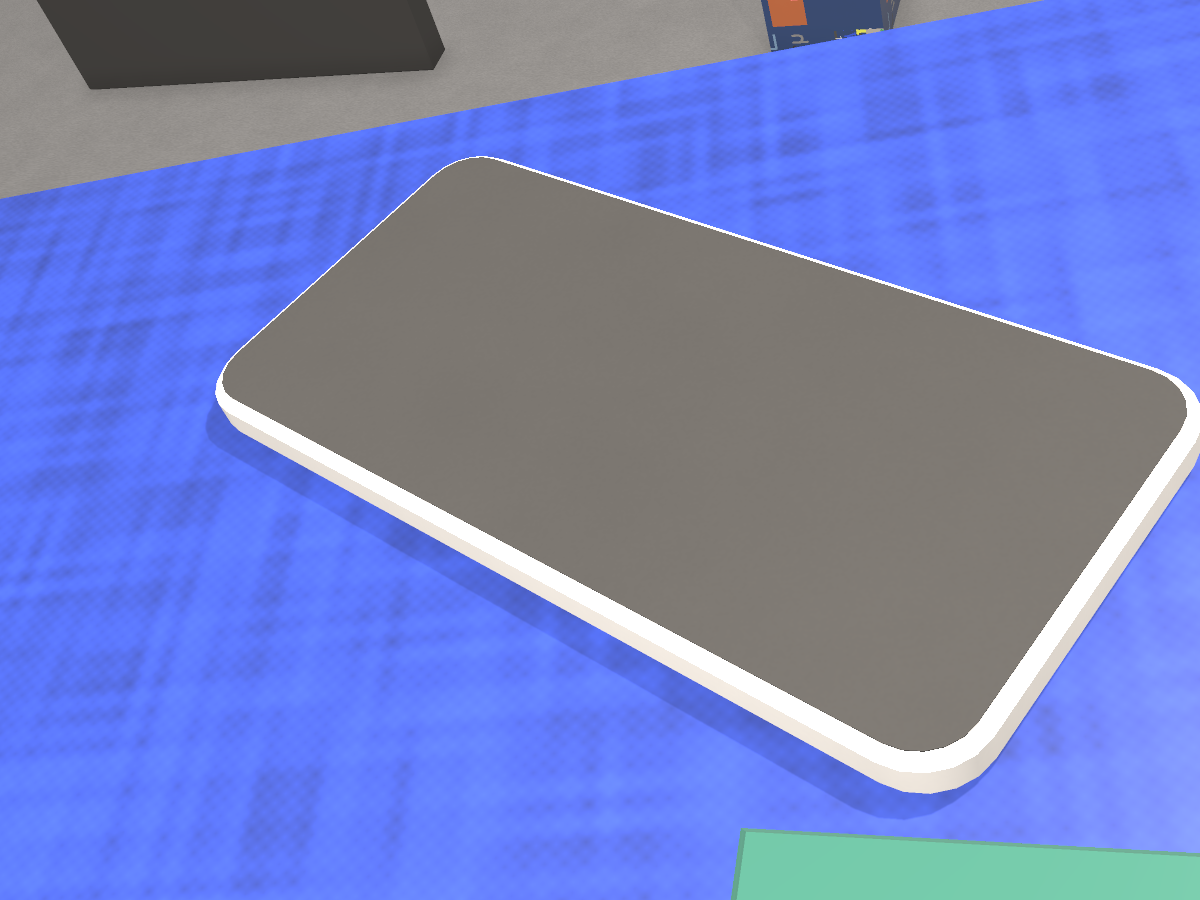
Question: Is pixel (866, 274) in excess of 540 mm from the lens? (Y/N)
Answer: N

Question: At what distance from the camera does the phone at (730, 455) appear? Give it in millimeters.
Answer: 218 mm

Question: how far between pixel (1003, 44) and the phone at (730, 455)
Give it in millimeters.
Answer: 115 mm

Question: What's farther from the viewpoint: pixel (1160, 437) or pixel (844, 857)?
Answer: pixel (1160, 437)

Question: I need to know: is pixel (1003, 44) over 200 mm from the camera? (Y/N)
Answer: Y

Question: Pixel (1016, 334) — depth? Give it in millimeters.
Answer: 219 mm

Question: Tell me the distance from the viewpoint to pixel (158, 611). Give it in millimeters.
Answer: 238 mm

